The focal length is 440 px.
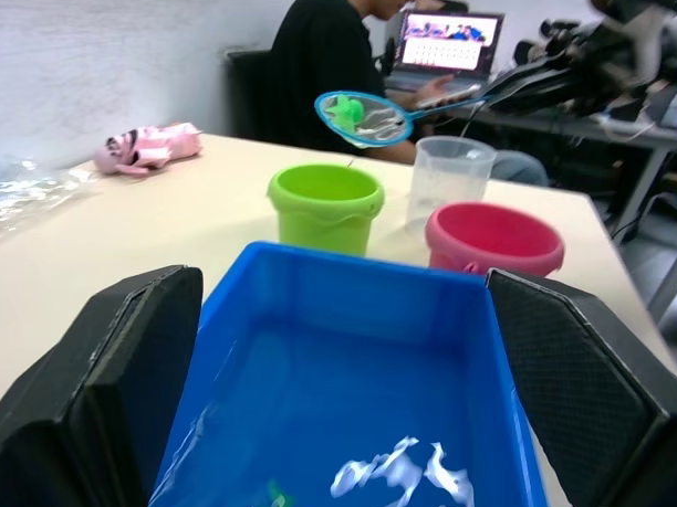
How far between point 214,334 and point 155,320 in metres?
0.218

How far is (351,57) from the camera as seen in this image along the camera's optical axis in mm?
898

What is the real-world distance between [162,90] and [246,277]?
2.209 ft

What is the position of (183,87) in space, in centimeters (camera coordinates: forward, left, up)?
(87.7, 31.8, 33.7)

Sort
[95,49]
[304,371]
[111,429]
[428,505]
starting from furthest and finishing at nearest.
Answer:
[95,49] → [304,371] → [428,505] → [111,429]

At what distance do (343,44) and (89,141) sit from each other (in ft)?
1.711

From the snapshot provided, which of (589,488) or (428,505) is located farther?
(428,505)

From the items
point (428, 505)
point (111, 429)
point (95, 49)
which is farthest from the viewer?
point (95, 49)

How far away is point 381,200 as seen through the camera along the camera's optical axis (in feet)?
1.306

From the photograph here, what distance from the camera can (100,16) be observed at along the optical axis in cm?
70.2

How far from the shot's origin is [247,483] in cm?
23.5

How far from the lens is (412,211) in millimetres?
526

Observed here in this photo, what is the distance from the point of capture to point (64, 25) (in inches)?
25.66

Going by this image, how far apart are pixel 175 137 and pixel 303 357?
506 millimetres

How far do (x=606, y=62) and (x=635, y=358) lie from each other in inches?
13.44

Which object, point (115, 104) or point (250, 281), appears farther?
point (115, 104)

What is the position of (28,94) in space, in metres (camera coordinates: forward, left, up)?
(0.623, 0.455, 0.233)

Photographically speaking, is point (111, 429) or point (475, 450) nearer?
point (111, 429)

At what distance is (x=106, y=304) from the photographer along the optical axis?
0.231 feet

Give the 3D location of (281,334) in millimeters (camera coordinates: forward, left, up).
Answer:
(343, 46, -64)

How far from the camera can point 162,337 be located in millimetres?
72

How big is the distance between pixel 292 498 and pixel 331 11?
2.995 ft

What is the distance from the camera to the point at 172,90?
856 mm
